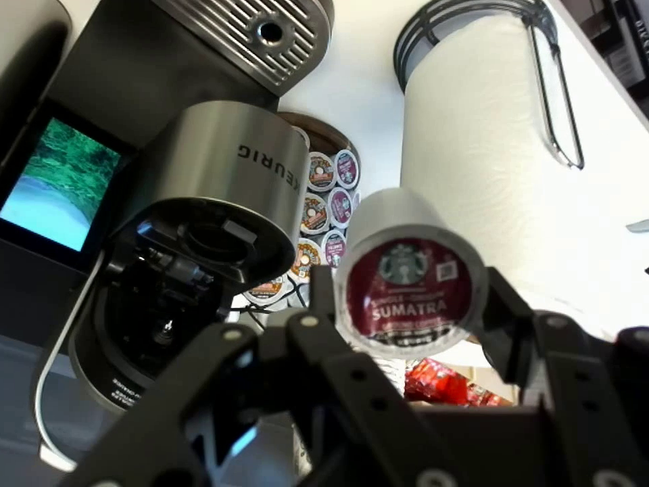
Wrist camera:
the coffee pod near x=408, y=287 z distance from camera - 6.2 in.
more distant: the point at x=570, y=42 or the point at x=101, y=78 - The point at x=570, y=42.
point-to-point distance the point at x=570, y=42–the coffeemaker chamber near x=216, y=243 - 16.2 in.
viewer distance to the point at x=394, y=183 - 29.8 in.
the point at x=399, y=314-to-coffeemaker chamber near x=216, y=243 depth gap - 8.8 in.
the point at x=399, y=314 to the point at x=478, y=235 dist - 8.3 in.
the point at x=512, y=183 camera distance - 14.4 in.
